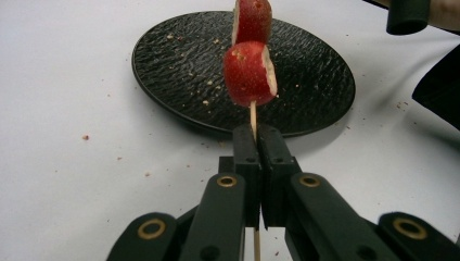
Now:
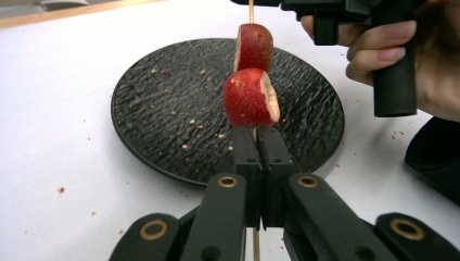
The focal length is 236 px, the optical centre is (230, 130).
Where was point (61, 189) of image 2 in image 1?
[86, 137]
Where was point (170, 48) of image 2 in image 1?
[184, 17]
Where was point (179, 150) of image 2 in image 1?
[200, 105]
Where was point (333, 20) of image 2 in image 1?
out of view
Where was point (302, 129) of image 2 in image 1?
[315, 93]
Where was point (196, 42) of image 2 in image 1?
[209, 14]
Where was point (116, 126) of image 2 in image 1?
[139, 80]
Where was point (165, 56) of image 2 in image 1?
[179, 24]
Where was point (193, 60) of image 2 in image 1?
[207, 30]
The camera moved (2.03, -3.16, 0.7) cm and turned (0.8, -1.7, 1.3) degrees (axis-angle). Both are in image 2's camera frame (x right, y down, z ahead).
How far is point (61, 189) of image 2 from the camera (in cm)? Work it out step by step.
In image 1: (86, 137)
Lens distortion: small
With the camera's turn undone = (86, 137) rotated by (-0.8, 1.7, -1.3) degrees = (96, 143)
Disparity in y = 143 − 189 = -46 px
Pixels from centre = 143 − 130 = 13 px
Depth = (focal length × move down − pixels from centre × move ahead) / disparity = (236 × (-3.16) − 13 × 0.7) / (-46) = (-745.76 − 9.1) / (-46) = -754.86 / (-46) = 16.4 cm
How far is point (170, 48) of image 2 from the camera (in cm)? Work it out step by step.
In image 1: (184, 17)
Lens distortion: small
With the camera's turn undone = (184, 17) rotated by (-0.8, 1.7, -1.3) degrees = (189, 23)
Disparity in y = 23 − 48 = -25 px
Pixels from centre = 23 − 130 = -107 px
Depth = (focal length × move down − pixels from centre × move ahead) / disparity = (236 × (-3.16) − (-107) × 0.7) / (-25) = (-745.76 − (-74.9)) / (-25) = -670.86 / (-25) = 26.8 cm
